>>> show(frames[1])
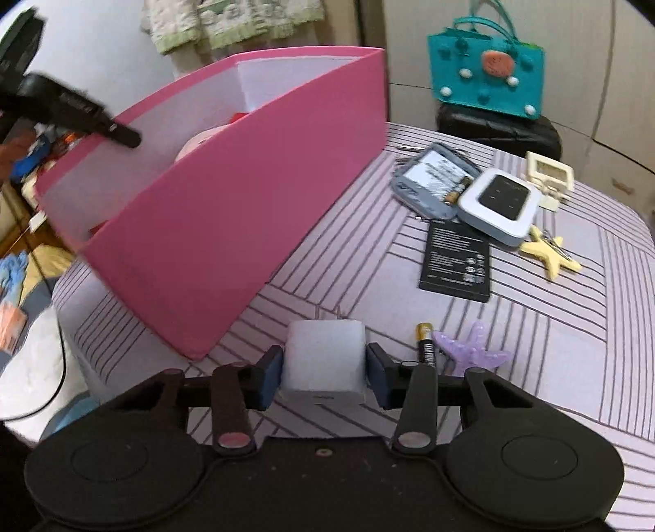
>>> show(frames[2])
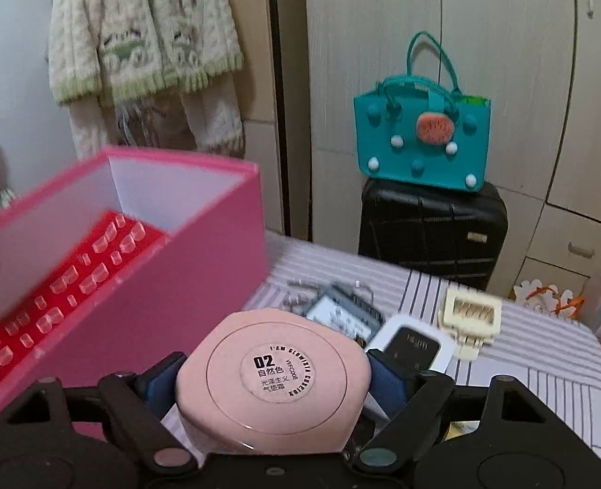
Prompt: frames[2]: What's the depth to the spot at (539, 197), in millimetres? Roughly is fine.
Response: Somewhere near 799 mm.

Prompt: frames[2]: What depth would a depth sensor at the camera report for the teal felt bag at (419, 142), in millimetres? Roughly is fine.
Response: About 714 mm from the camera.

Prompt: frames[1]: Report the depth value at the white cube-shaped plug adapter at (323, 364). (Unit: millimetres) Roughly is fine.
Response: Close to 123 mm.

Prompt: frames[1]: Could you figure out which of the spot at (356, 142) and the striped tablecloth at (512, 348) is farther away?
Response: Looks like the spot at (356, 142).

